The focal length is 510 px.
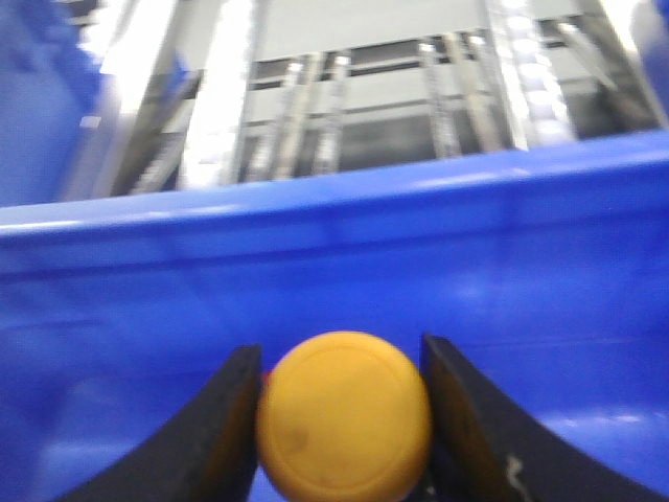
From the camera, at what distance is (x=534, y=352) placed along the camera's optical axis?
0.290m

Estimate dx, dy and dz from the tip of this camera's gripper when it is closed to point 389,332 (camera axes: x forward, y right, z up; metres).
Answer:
(0.152, 0.026, -0.017)

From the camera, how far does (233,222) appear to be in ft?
0.632

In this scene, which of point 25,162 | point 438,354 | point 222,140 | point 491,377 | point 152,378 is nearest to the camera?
point 438,354

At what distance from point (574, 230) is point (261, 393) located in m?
0.146

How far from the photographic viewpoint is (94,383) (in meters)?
0.325

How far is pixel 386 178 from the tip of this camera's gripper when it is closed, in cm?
9.1

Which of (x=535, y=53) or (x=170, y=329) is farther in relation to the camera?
(x=535, y=53)

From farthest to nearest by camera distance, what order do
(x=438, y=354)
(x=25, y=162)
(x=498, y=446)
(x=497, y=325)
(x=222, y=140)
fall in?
(x=222, y=140), (x=25, y=162), (x=497, y=325), (x=438, y=354), (x=498, y=446)

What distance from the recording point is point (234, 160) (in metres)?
0.445

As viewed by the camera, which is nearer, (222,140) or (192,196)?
(192,196)

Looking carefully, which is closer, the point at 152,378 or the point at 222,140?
the point at 152,378

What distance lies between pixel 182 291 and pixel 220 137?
0.262 meters

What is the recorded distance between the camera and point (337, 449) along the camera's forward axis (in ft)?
0.297

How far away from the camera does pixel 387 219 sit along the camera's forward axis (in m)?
0.191

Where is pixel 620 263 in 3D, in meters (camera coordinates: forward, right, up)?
(0.217, 0.118, -0.010)

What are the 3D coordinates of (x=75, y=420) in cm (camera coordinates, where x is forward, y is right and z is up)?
(31.5, -16.0, -11.0)

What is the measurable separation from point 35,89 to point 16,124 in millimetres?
45

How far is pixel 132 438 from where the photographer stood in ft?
0.998

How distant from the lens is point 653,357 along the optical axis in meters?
0.281

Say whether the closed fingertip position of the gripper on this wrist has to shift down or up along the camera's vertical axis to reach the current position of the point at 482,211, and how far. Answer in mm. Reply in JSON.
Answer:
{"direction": "up", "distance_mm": 42}

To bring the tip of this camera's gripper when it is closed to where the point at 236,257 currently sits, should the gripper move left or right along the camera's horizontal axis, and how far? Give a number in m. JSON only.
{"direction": "left", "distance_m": 0.043}

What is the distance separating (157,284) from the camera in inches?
9.04

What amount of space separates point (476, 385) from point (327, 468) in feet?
0.097

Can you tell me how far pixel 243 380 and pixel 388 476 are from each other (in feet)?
0.101

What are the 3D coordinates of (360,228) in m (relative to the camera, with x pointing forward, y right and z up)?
(0.196, 0.008, 0.004)

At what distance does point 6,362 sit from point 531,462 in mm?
299
